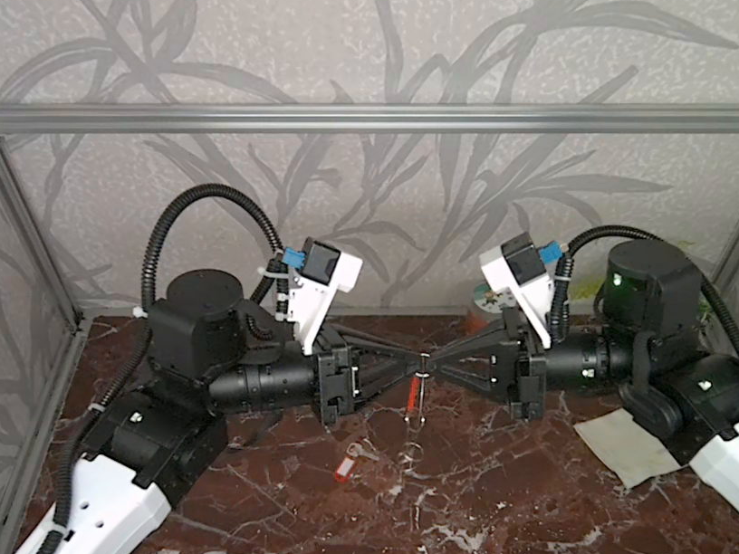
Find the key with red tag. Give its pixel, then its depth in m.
(354, 452), 1.050 m
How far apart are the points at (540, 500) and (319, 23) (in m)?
0.742
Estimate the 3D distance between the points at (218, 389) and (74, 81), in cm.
64.4
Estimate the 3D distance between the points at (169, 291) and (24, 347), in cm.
76.6
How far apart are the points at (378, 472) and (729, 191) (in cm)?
73.7
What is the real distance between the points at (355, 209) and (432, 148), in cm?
16.6
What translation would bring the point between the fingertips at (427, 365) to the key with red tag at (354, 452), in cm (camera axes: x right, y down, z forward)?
-7.1, 13.3, 43.8
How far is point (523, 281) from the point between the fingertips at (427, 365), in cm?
11.7
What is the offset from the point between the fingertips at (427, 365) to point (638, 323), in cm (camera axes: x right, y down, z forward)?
16.3, -3.3, -7.5
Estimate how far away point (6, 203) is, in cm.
105.3
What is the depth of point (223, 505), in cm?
98.5
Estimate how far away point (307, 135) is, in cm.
102.0
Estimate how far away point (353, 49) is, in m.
0.920
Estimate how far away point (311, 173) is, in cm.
106.5
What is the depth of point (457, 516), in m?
0.980
